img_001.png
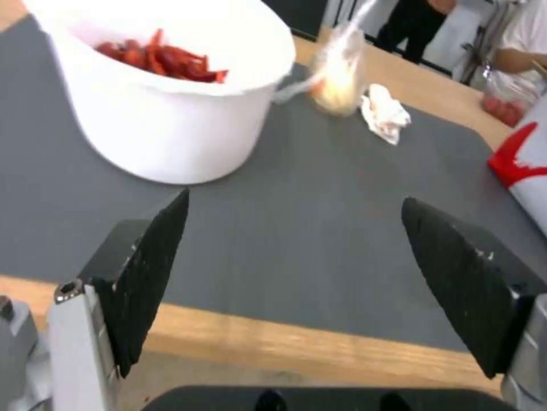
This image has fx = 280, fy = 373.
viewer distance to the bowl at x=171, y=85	7 inches.
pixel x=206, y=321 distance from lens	8 inches.
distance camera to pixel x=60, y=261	7 inches.
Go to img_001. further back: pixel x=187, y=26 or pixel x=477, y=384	Pixel x=187, y=26.
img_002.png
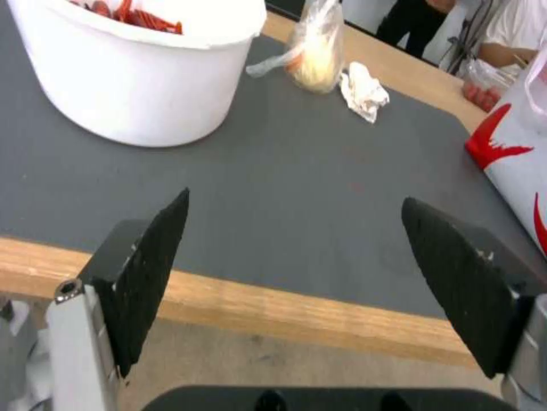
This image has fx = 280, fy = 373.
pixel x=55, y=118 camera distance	9 inches.
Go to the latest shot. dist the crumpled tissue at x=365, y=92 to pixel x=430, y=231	14 inches.
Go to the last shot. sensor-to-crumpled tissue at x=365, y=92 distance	17 inches.
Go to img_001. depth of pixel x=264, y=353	8 inches.
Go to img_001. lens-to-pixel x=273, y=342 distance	8 inches.
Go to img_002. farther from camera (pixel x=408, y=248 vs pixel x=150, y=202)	Pixel x=408, y=248.
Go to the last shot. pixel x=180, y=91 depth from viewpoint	9 inches.
